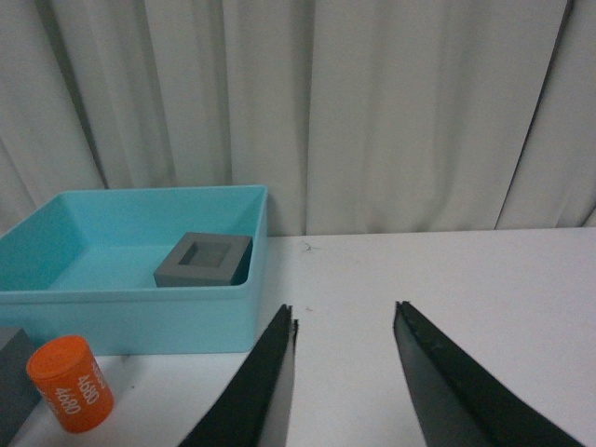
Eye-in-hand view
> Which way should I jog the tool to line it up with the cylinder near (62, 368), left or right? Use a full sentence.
From the hand's current position, the cylinder near (62, 368) is to the left.
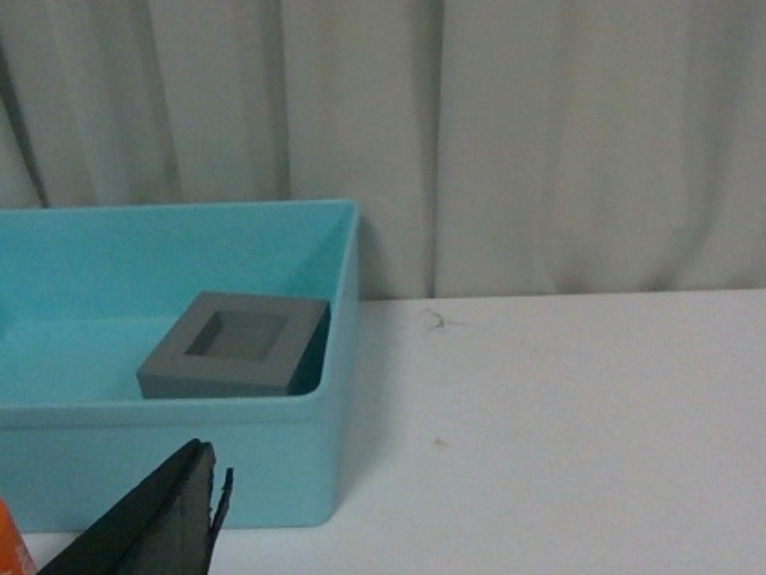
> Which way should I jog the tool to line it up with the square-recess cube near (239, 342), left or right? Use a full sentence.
From the hand's current position, the square-recess cube near (239, 342) is to the left.
